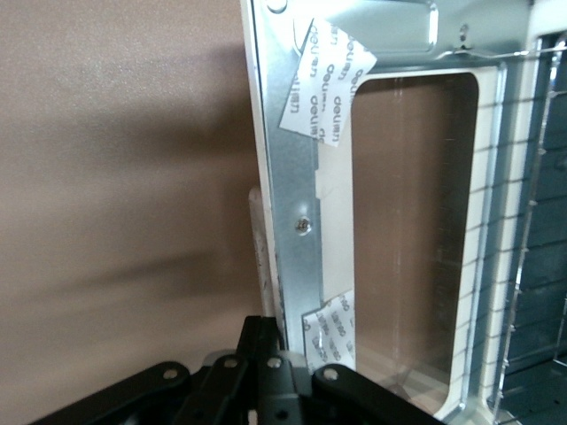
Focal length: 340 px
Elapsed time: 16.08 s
which one is more distant the door at pixel (297, 177) or the point at pixel (258, 249)
=> The point at pixel (258, 249).
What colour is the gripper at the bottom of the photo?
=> Black
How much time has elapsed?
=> 16.08 s
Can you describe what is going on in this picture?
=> A black gripper reaches in from the bottom edge toward an open metal-framed door with a clear window, which looks like the door of a small oven. Two pieces of white printed tape are stuck to the door's frame, and a wire rack is visible on the right. A plain brownish surface fills the left side.
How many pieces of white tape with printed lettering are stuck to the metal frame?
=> Two
Guess how far the surface at (368, 349) is from the lens. [meters]
=> 0.268 metres.
